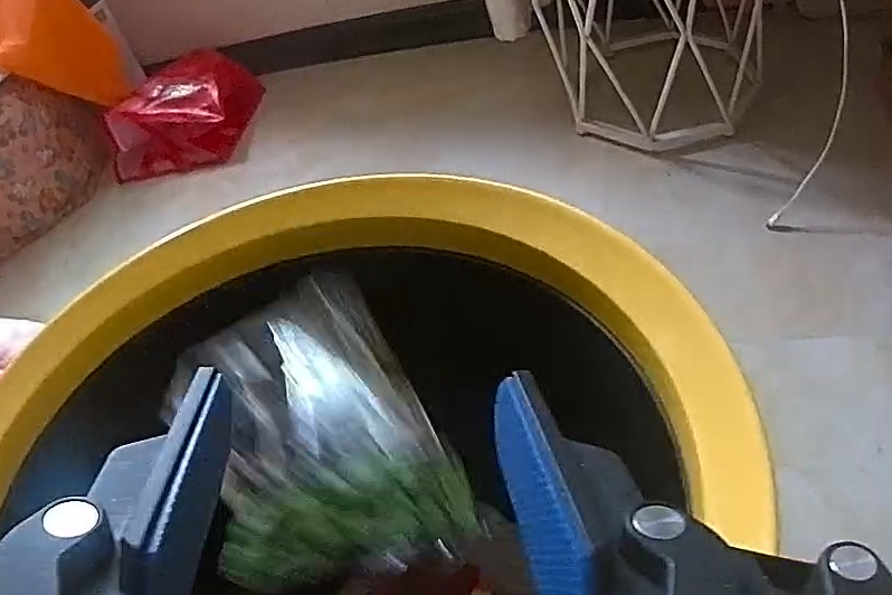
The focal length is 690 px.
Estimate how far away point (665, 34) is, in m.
1.093
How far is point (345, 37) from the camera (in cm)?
146.9
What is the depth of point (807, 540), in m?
0.490
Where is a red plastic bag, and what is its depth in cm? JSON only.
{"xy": [191, 112], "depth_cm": 137.7}
